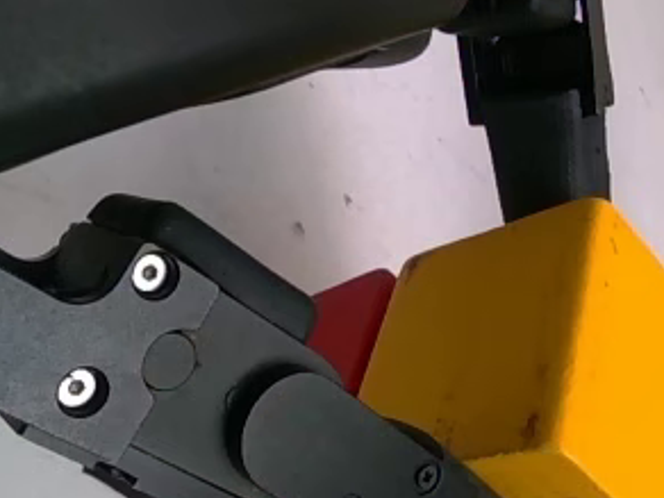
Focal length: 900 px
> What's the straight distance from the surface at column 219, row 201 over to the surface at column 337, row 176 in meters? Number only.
0.046
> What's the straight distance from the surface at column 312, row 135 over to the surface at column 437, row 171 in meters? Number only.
0.055
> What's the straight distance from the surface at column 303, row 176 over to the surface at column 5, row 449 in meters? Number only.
0.104
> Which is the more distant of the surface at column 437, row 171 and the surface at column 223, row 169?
surface at column 437, row 171
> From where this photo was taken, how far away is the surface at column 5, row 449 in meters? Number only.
0.155
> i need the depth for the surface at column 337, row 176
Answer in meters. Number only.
0.241
